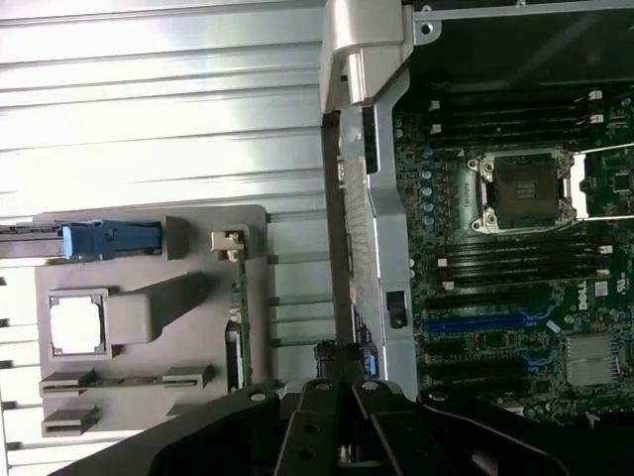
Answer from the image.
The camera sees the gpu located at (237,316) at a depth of 29.5 centimetres.
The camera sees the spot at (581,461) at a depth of 7.4 centimetres.
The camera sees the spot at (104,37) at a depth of 36.2 centimetres.
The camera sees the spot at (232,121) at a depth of 36.5 centimetres.
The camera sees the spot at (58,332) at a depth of 35.4 centimetres.
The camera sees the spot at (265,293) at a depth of 37.1 centimetres.
